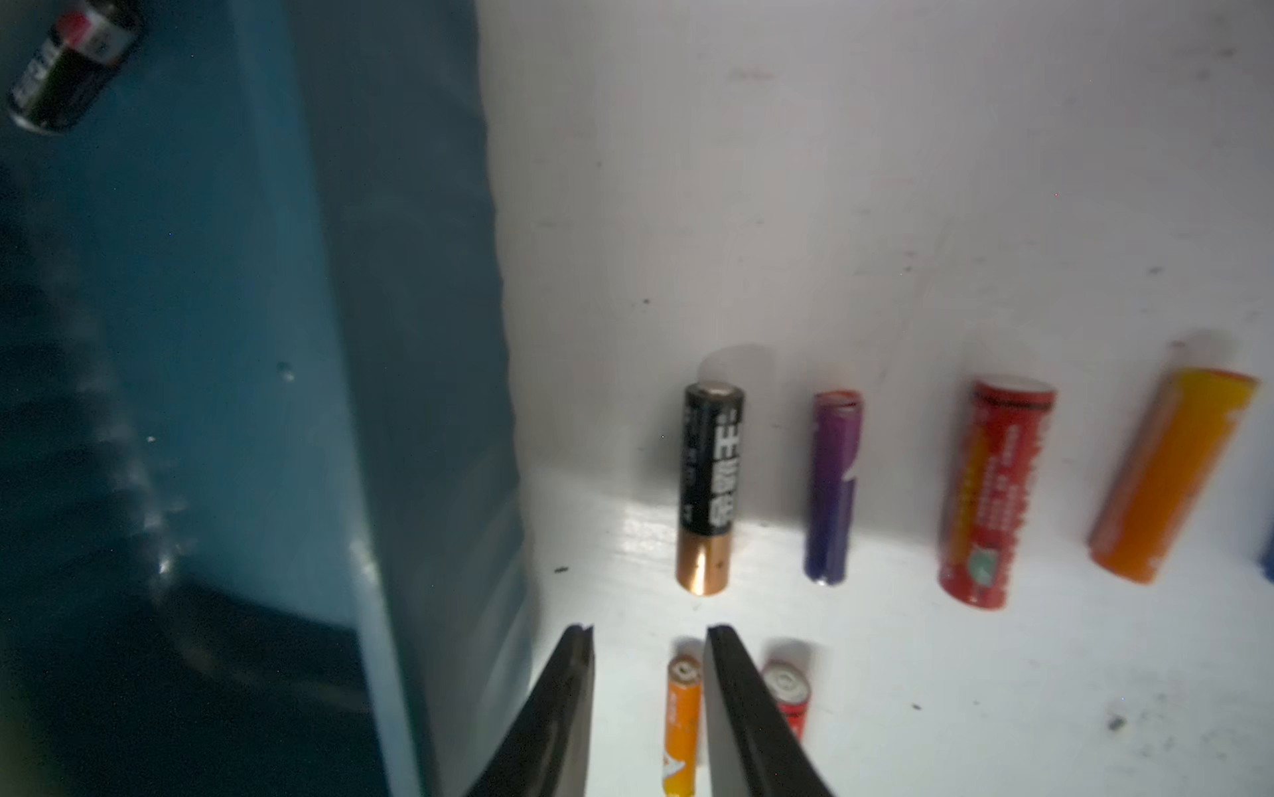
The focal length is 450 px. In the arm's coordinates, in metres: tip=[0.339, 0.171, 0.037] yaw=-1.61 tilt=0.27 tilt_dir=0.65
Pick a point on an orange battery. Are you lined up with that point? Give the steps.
Orange battery: pixel (681, 718)
Spot straight below the gripper: (658, 564)
Offset right in the picture ≈ 0.009 m
Offset up in the picture ≈ -0.040 m
Picture right, in the arm's axes = (cos(yaw), sin(yaw)) = (cos(-1.61), sin(-1.61)) = (-0.039, -0.999)
Picture up, in the arm's axes = (-sin(yaw), cos(yaw)) = (0.999, -0.039)
Move = offset right × picture right + offset up × picture up = 0.009 × (-0.039, -0.999) + (-0.040) × (0.999, -0.039) = (-0.040, -0.007) m
New position = tip + move = (0.339, 0.171) + (-0.040, -0.007) = (0.299, 0.164) m
Distance to move = √((-0.040)² + (-0.007)²) = 0.041 m
Lined up (within 0.02 m)? 0.041 ≥ 0.02, so no
